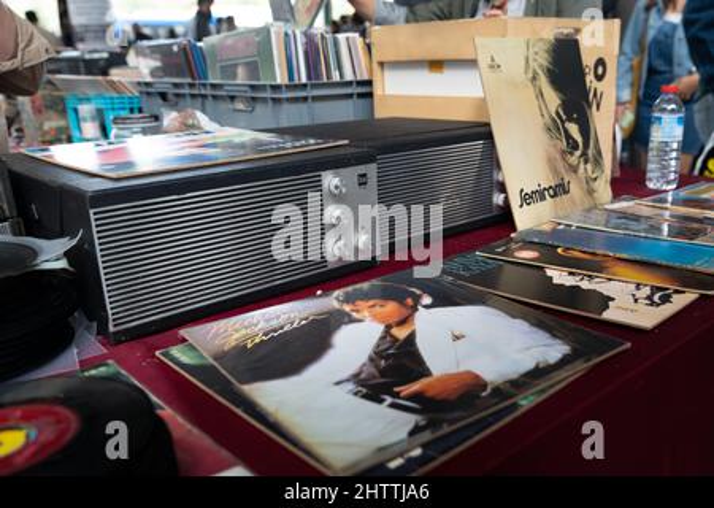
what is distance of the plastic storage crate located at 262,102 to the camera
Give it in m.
1.71
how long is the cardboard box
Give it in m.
0.42
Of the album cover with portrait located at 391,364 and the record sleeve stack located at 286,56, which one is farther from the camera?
record sleeve stack
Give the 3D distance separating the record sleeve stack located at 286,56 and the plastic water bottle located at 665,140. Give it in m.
0.72
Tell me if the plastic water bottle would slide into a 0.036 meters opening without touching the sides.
no
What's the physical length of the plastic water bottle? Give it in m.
0.19
